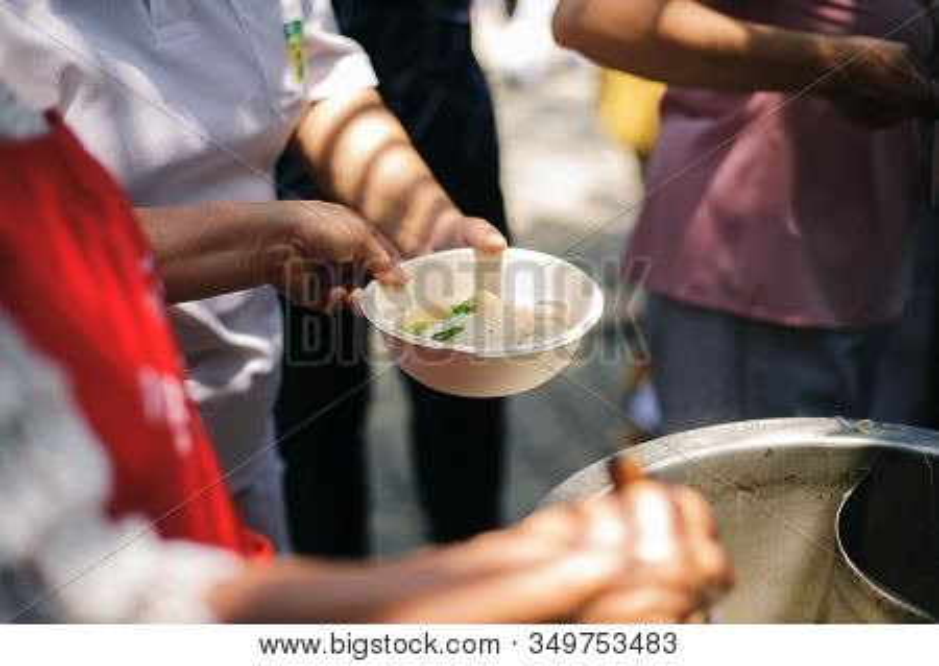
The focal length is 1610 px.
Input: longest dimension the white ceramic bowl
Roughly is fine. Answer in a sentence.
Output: I make the white ceramic bowl about 16 cm.
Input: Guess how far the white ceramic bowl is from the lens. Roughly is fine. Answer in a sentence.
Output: The depth is 112 cm.
